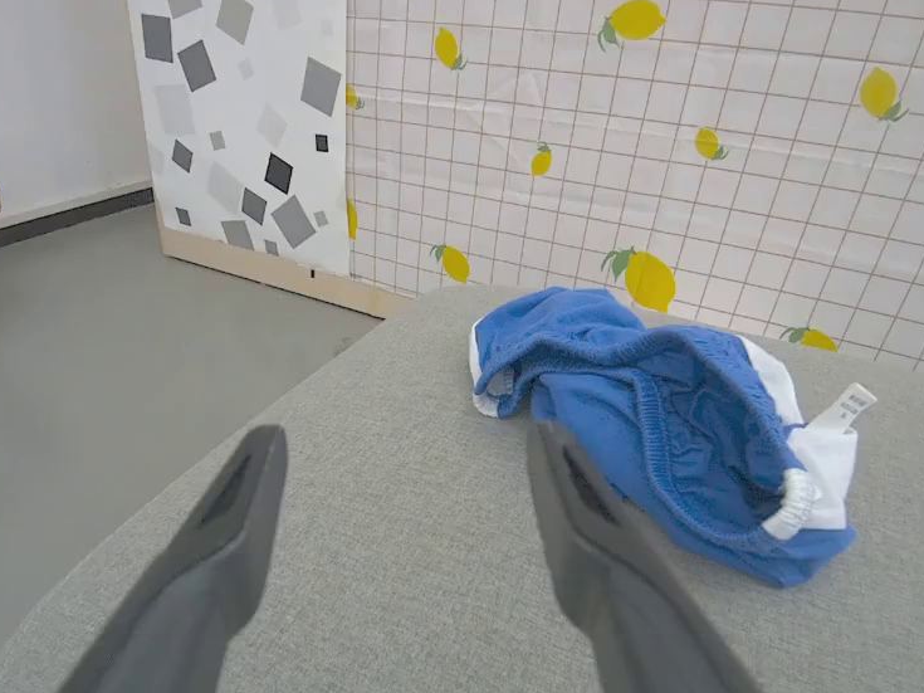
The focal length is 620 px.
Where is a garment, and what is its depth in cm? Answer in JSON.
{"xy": [673, 401], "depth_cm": 28.3}
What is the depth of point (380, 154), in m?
1.108
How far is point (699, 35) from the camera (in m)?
0.798
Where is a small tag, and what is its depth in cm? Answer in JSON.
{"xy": [835, 418], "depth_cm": 27.8}
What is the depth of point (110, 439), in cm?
97.5
